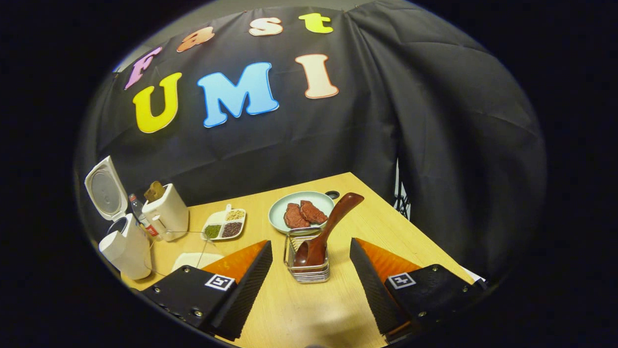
Question: By what amount is point (387, 76) deeper than the dark wooden spoon at (331, 223) in centimetres? Tell me briefly.
Answer: By about 35.0 centimeters.

Question: By what amount is point (214, 120) deeper than point (344, 291) in centimetres? Tell me briefly.
Answer: By about 35.7 centimeters.

Question: Need depth of point (245, 170) from the camera. Answer in centimetres. Tell me briefly.
Answer: It's about 68.1 centimeters away.

Question: What's the length of the vector from point (214, 120) to the dark wooden spoon at (331, 223) in centimetres? Tell me briefly.
Answer: Around 65.8 centimeters, point to point.

Question: What's the depth to point (301, 185) in centimetres? Tell me briefly.
Answer: Roughly 63.7 centimeters.

Question: Depth of point (371, 79) from the viewer in centimetres? Tell me briefly.
Answer: I'd estimate 64.7 centimeters.

